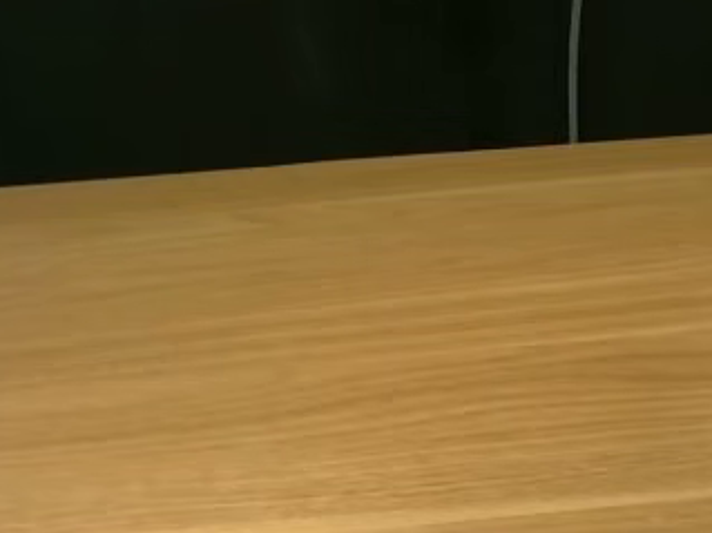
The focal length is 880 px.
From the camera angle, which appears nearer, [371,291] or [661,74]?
[371,291]

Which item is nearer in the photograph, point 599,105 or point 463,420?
point 463,420

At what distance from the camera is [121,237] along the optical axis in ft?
1.764

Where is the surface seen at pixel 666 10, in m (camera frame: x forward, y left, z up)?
(0.648, -0.233, 0.193)

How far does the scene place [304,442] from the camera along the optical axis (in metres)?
0.349

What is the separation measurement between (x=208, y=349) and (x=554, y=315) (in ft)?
0.536

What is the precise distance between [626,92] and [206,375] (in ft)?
1.428

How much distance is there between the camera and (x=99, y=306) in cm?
46.6

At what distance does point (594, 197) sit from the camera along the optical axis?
20.44 inches

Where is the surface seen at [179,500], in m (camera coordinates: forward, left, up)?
(0.328, 0.065, -0.087)

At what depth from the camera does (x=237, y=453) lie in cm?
34.8

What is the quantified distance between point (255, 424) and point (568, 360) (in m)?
0.137

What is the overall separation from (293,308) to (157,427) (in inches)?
3.89

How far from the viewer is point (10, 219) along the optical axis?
57.8 cm

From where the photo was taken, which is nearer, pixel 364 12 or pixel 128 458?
pixel 128 458

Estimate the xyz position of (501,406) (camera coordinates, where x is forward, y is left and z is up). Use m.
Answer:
(0.353, -0.060, -0.058)

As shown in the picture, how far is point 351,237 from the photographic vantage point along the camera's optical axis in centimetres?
50.3

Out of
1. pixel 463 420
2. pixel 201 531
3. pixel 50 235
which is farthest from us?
pixel 50 235

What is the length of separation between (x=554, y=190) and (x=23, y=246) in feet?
1.036

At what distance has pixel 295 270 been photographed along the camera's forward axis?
0.478m

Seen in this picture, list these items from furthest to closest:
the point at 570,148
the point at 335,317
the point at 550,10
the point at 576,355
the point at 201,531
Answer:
the point at 550,10
the point at 570,148
the point at 335,317
the point at 576,355
the point at 201,531

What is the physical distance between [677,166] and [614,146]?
5.1cm

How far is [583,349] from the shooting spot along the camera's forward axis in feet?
1.256
